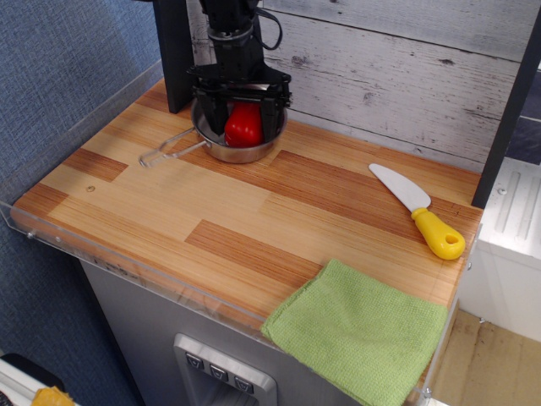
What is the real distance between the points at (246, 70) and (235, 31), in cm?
3.7
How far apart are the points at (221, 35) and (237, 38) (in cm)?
1.5
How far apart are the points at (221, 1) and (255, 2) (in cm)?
3.4
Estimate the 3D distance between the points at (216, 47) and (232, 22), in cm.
3.0
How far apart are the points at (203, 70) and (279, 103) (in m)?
0.081
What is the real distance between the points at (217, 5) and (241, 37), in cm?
3.2
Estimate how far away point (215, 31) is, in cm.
44.4
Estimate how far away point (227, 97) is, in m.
0.499
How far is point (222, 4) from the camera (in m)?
0.425
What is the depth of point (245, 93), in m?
0.490
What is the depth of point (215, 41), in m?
0.442
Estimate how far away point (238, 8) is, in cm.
42.6
